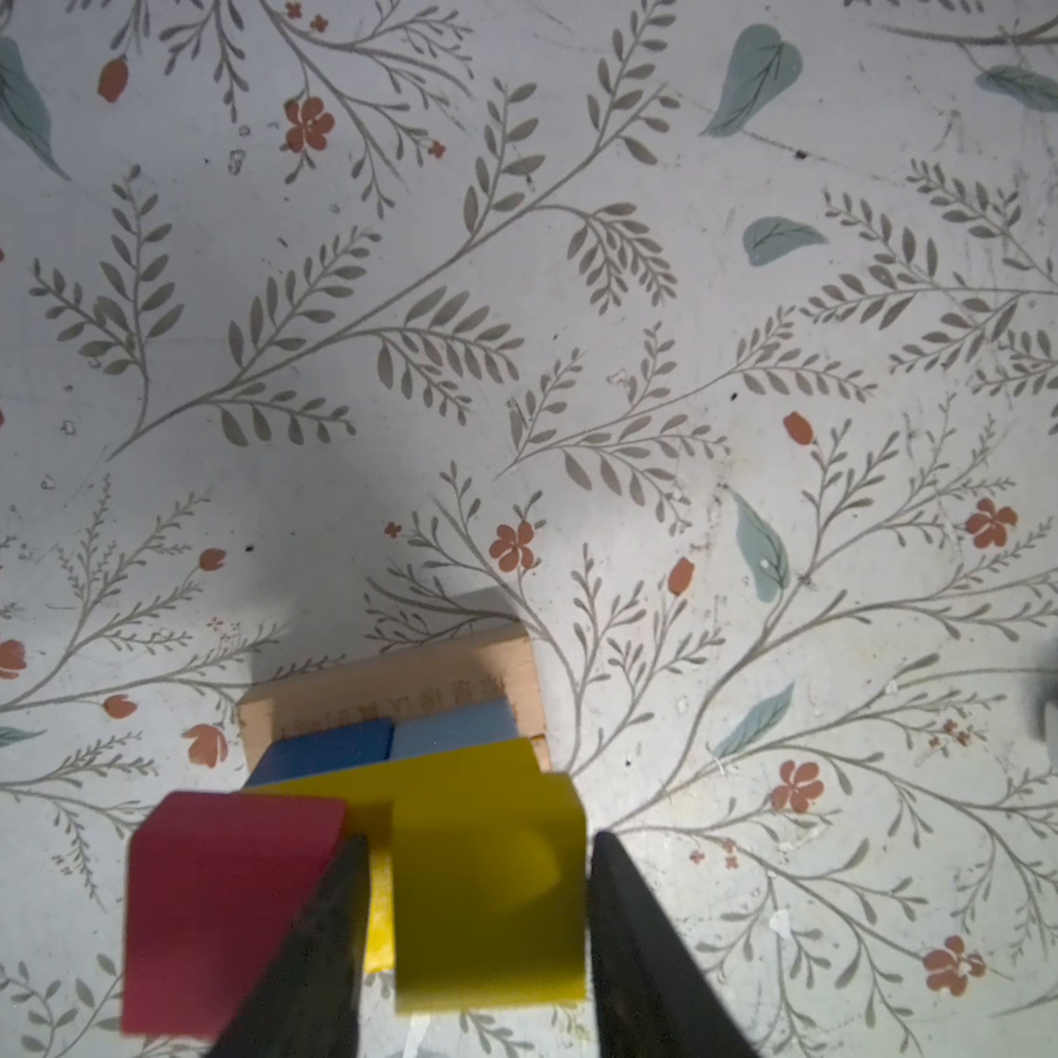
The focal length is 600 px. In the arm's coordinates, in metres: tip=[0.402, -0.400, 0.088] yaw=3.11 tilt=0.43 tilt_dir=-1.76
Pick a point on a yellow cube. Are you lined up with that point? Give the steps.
Yellow cube: pixel (487, 906)
Spot straight below the gripper: (473, 873)
Offset right in the picture ≈ 0.002 m
Offset up in the picture ≈ -0.003 m
Picture right, in the arm's axes = (cos(yaw), sin(yaw)) = (cos(3.11), sin(3.11)) = (-1.000, 0.032)
Picture up, in the arm's axes = (-sin(yaw), cos(yaw)) = (-0.032, -1.000)
Move = offset right · picture right + offset up · picture up = 0.002 · (-1.000, 0.032) + (-0.003) · (-0.032, -1.000) = (-0.002, 0.003) m
New position = tip + move = (0.402, -0.400) + (-0.002, 0.003) = (0.400, -0.397) m
Distance to move = √((-0.002)² + 0.003²) = 0.004 m
Lined up (within 0.02 m)? 0.004 < 0.02, so yes
